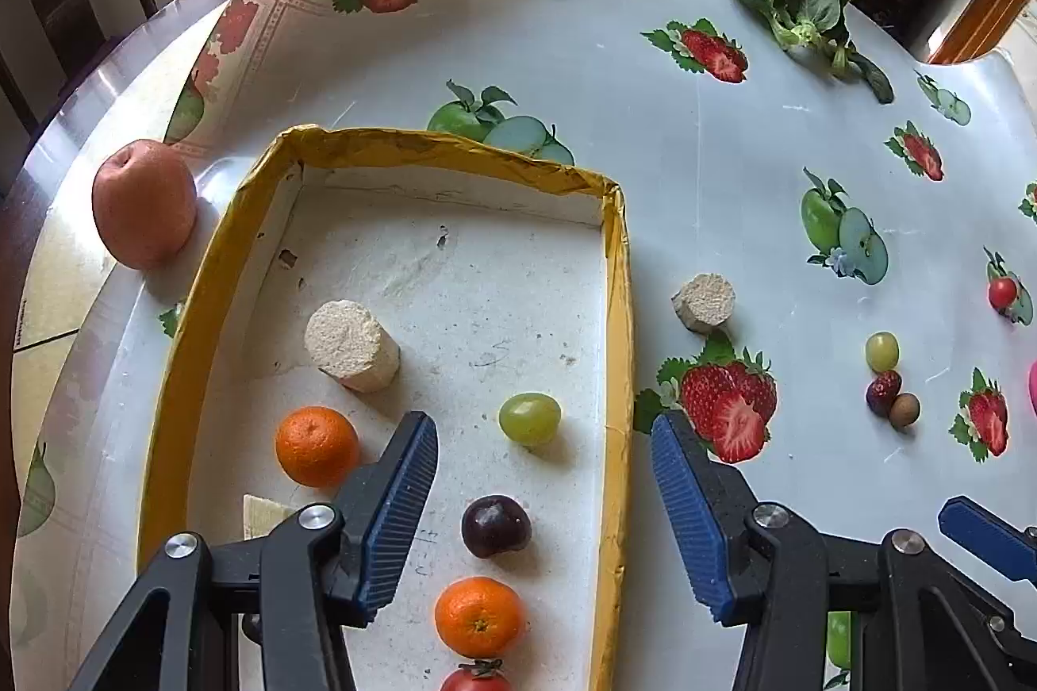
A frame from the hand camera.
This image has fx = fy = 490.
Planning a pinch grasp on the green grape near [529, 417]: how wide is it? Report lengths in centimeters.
2.6 cm
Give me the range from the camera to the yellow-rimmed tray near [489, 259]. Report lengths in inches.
10.1 in
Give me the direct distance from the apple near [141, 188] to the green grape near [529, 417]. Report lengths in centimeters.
23.3 cm
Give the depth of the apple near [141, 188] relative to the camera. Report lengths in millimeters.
189 mm
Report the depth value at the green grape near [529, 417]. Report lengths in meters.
0.202 m
